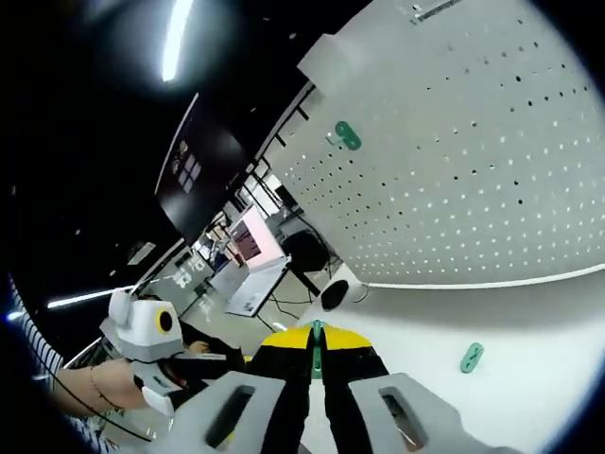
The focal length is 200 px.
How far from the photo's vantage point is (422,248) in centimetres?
29.5

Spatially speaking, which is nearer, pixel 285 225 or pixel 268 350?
pixel 268 350

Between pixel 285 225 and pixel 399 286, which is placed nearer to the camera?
pixel 399 286

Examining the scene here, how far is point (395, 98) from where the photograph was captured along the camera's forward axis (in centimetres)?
17.3

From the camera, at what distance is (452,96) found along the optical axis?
0.130 meters

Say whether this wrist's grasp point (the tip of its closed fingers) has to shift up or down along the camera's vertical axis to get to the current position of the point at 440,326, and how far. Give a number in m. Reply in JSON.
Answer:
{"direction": "down", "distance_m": 0.100}

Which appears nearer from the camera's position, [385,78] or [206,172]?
[385,78]

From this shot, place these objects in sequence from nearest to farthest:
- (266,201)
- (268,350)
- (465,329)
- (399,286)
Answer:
(268,350) < (465,329) < (399,286) < (266,201)

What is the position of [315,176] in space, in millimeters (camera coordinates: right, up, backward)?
(1, 101, -350)

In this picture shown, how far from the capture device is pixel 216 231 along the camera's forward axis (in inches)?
190.34

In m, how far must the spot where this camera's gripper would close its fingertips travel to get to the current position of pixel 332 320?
0.378

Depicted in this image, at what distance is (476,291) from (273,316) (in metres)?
2.403

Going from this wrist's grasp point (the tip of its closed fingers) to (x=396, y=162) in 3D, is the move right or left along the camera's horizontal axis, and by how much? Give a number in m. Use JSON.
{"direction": "right", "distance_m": 0.094}

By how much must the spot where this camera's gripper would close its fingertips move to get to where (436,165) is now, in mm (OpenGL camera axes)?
(133, 136, -69)

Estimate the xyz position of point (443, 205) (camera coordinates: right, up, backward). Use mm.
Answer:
(170, 36, -223)

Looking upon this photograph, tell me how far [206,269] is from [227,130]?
6.001 meters

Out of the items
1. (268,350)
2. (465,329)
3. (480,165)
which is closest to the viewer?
(268,350)

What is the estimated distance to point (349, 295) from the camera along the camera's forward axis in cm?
50.8

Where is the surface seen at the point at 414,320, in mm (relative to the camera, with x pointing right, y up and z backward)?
(182, -160, -308)

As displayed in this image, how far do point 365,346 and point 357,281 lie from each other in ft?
1.561

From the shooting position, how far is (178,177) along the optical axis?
646mm

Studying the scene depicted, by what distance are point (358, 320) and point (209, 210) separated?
2.037ft

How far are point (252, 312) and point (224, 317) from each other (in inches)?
139.25

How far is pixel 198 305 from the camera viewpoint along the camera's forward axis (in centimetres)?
480.1

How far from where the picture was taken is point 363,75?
173 mm

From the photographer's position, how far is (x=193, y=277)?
204.61 inches

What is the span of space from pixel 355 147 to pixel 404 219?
0.131 m
